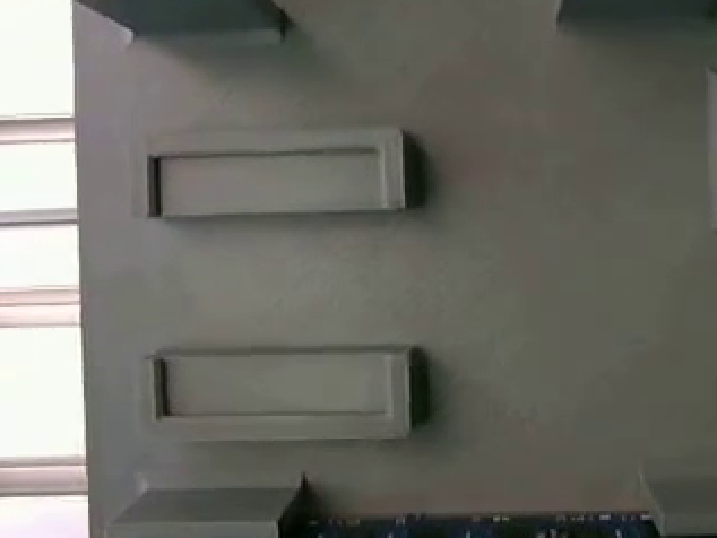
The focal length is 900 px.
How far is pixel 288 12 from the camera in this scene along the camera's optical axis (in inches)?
7.78

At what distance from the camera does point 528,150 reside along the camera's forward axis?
0.191 metres

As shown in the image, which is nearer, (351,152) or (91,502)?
(351,152)

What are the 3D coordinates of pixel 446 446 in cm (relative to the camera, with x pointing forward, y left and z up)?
(19.9, -2.0, -3.9)

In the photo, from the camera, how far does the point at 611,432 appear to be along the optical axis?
0.194m

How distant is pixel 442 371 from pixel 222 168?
6.4 centimetres

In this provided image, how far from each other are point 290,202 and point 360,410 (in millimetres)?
46

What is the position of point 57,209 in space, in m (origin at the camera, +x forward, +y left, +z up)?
(0.215, 0.069, 0.014)

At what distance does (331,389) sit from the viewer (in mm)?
191

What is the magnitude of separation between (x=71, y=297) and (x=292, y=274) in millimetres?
55

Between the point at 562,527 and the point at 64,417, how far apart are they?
0.381 feet

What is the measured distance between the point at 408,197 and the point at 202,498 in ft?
0.254

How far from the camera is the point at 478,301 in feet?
0.641

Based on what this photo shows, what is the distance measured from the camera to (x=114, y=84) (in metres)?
0.204

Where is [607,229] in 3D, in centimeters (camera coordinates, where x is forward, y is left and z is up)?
(19.1, -5.4, 0.9)

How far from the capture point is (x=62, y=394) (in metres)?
0.217

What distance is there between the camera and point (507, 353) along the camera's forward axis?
7.69 inches

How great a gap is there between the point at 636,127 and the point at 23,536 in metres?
0.169

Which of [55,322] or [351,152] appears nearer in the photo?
[351,152]

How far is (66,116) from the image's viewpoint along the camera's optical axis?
0.213 meters
